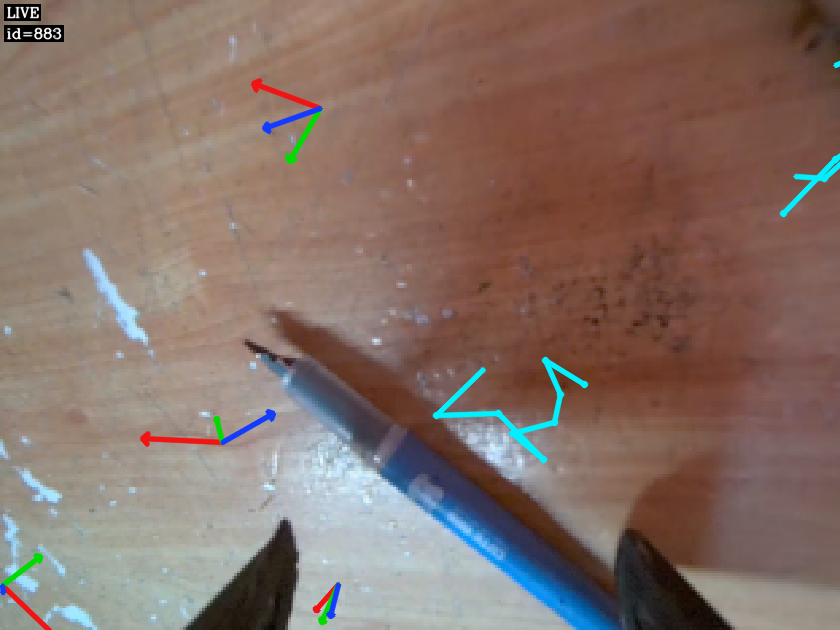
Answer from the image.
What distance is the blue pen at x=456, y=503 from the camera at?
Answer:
Around 96 mm.
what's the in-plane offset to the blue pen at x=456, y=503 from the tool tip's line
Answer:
1 mm right and 8 mm up, roughly.
